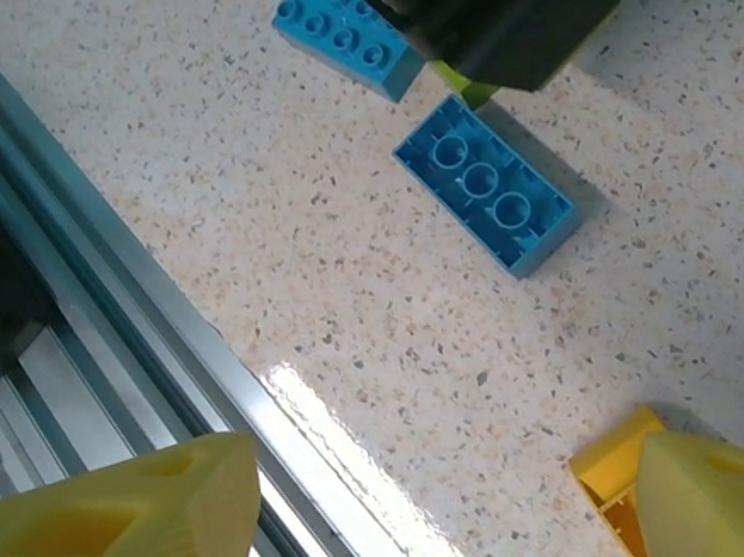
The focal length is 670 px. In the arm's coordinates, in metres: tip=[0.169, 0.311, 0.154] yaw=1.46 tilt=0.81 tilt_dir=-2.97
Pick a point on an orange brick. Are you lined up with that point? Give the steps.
Orange brick: at (618, 470)
Spot straight below the gripper: (566, 444)
Offset right in the image ~ 0.017 m
Offset up in the image ~ -0.007 m
Image right, in the arm's axes = (cos(yaw), sin(yaw)) = (cos(1.46), sin(1.46)) = (0.111, 0.994)
Image up, in the arm's axes = (-sin(yaw), cos(yaw)) = (-0.994, 0.111)
Move = offset right * image right + offset up * image up = 0.017 * (0.111, 0.994) + (-0.007) * (-0.994, 0.111) = (0.009, 0.016) m
Goal = tip + move = (0.169, 0.311) + (0.009, 0.016) = (0.178, 0.327) m
Distance to move = sqrt(0.009**2 + 0.016**2) = 0.018 m
Lined up (within 0.02 m)? 0.018 < 0.02, so yes
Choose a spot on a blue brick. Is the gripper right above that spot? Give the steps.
Blue brick: at (486, 186)
Spot straight below the gripper: (566, 444)
Offset right in the image ~ -0.021 m
Offset up in the image ~ 0.087 m
Image right, in the arm's axes = (cos(yaw), sin(yaw)) = (cos(1.46), sin(1.46)) = (0.111, 0.994)
Image up, in the arm's axes = (-sin(yaw), cos(yaw)) = (-0.994, 0.111)
Move = offset right * image right + offset up * image up = -0.021 * (0.111, 0.994) + 0.087 * (-0.994, 0.111) = (-0.089, -0.011) m
Goal = tip + move = (0.169, 0.311) + (-0.089, -0.011) = (0.080, 0.300) m
Distance to move = sqrt((-0.089)**2 + (-0.011)**2) = 0.090 m
Lined up (within 0.02 m)? 0.090 >= 0.02, so no
